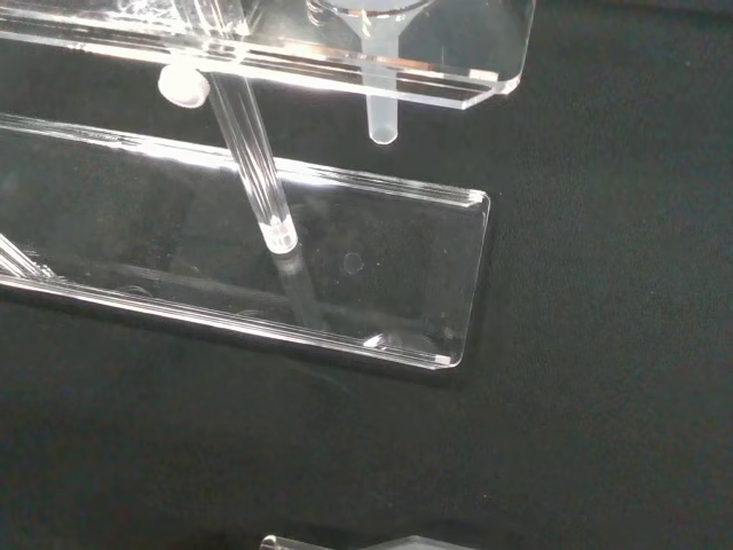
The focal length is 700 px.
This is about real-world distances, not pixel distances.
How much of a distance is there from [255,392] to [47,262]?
13.1 centimetres

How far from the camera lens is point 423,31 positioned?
17.1 centimetres

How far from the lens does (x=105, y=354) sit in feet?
1.103

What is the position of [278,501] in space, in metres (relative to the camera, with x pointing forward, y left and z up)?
(0.303, 0.039, -0.097)

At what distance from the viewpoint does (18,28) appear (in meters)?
0.183

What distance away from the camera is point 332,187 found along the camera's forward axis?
0.370 meters

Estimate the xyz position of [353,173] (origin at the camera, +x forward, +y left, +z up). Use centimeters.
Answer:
(37.3, 0.9, 5.5)

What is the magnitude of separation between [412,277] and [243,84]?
0.138 meters

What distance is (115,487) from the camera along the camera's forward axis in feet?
1.013

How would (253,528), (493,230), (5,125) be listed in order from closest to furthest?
(253,528), (493,230), (5,125)

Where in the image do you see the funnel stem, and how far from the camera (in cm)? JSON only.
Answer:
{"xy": [380, 109], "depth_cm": 23.0}

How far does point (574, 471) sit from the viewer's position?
303mm

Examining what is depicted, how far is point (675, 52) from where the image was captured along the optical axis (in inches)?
15.75

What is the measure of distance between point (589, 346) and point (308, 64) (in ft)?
0.693

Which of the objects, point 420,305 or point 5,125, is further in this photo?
point 5,125

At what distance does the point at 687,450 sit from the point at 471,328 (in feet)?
0.348

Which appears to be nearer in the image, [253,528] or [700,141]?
[253,528]

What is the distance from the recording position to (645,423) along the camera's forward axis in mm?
311
